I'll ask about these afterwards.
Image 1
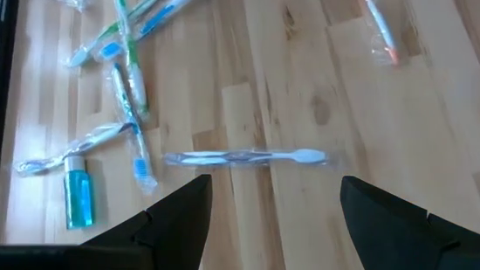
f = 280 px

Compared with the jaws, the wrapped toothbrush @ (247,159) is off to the left.
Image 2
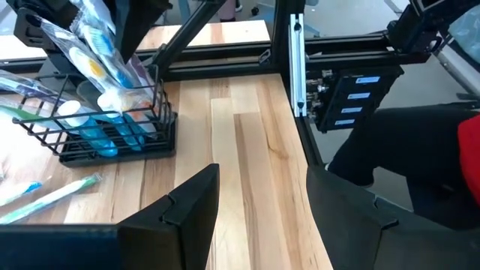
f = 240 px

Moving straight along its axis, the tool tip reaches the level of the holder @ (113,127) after 17.9 centimeters.
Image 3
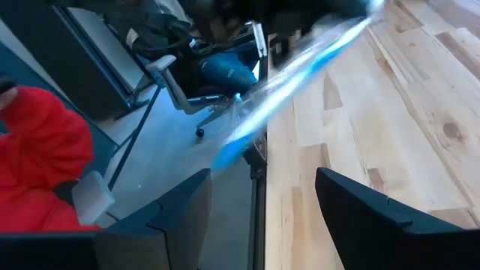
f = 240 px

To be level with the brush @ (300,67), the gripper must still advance 6.3 centimeters.
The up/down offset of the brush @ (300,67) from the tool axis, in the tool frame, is 4.1 centimeters up.
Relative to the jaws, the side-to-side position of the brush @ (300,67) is 2.5 centimeters right.
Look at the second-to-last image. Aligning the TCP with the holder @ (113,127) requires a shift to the left.
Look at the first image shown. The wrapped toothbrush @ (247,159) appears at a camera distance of 31.1 centimeters.
